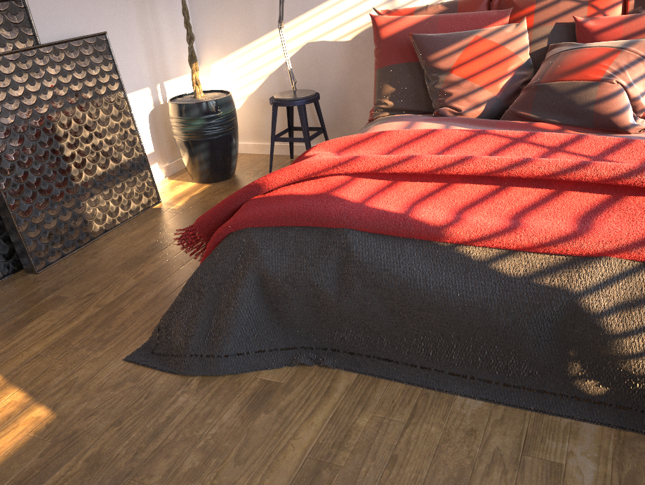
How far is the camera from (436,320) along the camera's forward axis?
1.92 metres

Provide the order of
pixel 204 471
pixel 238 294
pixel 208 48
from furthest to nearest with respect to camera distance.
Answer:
pixel 208 48
pixel 238 294
pixel 204 471

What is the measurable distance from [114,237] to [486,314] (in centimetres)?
232

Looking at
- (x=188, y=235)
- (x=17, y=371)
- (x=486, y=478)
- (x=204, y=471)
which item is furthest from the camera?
(x=188, y=235)

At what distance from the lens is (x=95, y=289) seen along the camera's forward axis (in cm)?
288

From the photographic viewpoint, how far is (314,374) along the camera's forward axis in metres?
2.13

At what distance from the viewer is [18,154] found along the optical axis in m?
3.04

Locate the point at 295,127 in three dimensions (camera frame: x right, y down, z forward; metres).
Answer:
(-0.19, -0.80, 4.38)

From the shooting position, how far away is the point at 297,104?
13.1 feet

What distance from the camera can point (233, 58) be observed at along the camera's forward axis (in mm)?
4529

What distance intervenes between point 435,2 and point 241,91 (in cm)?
153

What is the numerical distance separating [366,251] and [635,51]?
163 centimetres

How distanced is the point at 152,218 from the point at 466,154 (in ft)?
6.76

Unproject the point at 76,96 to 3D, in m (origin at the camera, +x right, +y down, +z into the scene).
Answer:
(-1.32, -0.78, 3.37)

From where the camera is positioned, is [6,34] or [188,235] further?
[6,34]

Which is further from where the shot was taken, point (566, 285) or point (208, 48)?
point (208, 48)

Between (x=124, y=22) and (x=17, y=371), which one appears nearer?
(x=17, y=371)

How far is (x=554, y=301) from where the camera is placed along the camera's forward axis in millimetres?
1767

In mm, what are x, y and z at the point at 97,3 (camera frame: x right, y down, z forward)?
(-1318, -1395, 3722)

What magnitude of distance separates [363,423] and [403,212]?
0.68 metres

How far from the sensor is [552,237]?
5.98 ft

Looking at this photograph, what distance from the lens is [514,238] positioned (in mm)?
1863

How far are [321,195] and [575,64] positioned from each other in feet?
4.59
